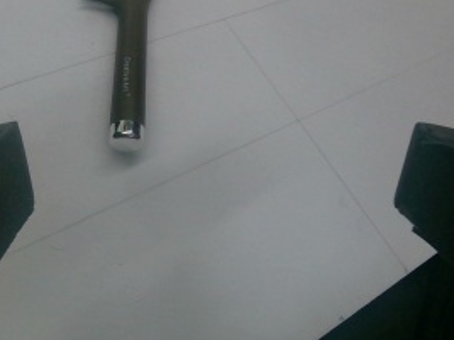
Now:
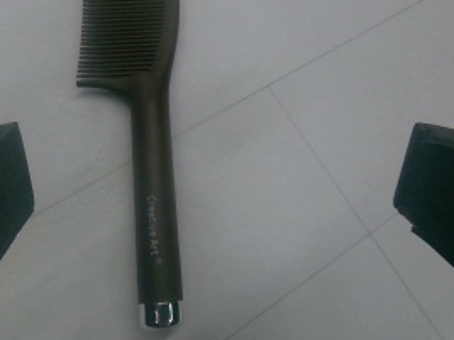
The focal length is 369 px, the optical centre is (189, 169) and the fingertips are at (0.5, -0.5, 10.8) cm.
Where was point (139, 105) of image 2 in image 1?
[125, 14]
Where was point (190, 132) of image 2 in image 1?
[163, 40]
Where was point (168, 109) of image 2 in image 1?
[147, 19]
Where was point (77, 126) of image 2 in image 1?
[77, 25]
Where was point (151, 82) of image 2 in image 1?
out of view
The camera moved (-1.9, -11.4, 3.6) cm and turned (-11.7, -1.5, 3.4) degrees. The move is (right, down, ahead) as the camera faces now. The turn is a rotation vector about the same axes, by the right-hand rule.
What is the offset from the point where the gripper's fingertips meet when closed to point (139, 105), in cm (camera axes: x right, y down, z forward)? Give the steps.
Match in image 1: (125, 14)
Lens distortion: small
With the camera's turn undone = (125, 14) rotated by (11.7, 1.5, -3.4) degrees = (116, -79)
Disparity in y = -79 − 105 = -184 px
Pixels from centre = -79 − 169 = -248 px
Depth = (focal length × move down − pixels from centre × move ahead) ÷ disparity = (369 × (-11.4) − (-248) × 3.6) ÷ (-184) = (-4206.6 − (-892.8)) ÷ (-184) = -3313.8 ÷ (-184) = 18.0 cm
Right of the camera = (x − centre x) × depth ÷ focal length = (139 − 189) × 18.0 ÷ 369 = -2.4 cm
Down from the camera = (y − centre y) × depth ÷ focal length = (105 − 169) × 18.0 ÷ 369 = -3.1 cm
Offset = (right, down, depth) − fingertips = (-2.4, -3.1, 18.0) − (0.5, -0.5, 10.8) = (-2.9, -2.6, 7.2) cm
Between the fingers? no
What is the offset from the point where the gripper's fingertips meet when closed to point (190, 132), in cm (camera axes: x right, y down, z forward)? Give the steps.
Match in image 1: (163, 40)
Lens distortion: small
With the camera's turn undone = (163, 40) rotated by (11.7, 1.5, -3.4) degrees = (160, -50)
Disparity in y = -50 − 132 = -182 px
Pixels from centre = -50 − 169 = -219 px
Depth = (focal length × move down − pixels from centre × move ahead) ÷ disparity = (369 × (-11.4) − (-219) × 3.6) ÷ (-182) = (-4206.6 − (-788.4)) ÷ (-182) = -3418.2 ÷ (-182) = 18.8 cm
Right of the camera = (x − centre x) × depth ÷ focal length = (190 − 189) × 18.8 ÷ 369 = 0.1 cm
Down from the camera = (y − centre y) × depth ÷ focal length = (132 − 169) × 18.8 ÷ 369 = -1.9 cm
Offset = (right, down, depth) − fingertips = (0.1, -1.9, 18.8) − (0.5, -0.5, 10.8) = (-0.4, -1.4, 8.0) cm
Between the fingers? no
